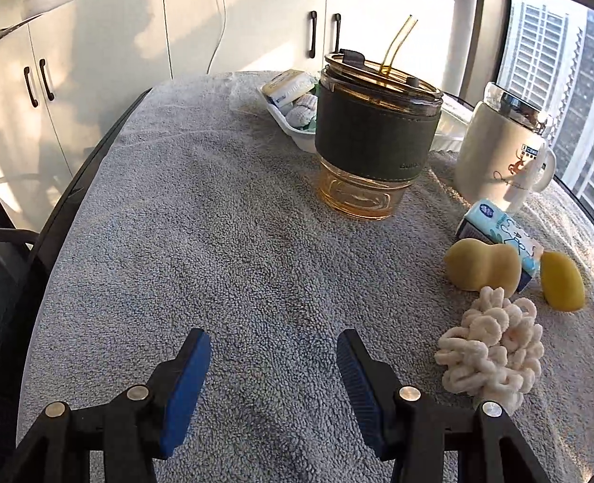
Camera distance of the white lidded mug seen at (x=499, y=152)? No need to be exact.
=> 21 cm.
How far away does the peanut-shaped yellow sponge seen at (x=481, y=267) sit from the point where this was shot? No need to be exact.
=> 16 cm.
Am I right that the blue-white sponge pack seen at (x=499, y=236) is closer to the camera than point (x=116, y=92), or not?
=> Yes.
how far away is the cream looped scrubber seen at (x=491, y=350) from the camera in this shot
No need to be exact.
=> 12 cm.
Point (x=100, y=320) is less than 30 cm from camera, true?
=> Yes.
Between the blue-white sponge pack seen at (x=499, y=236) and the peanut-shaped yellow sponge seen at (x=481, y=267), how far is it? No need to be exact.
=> 5 cm.
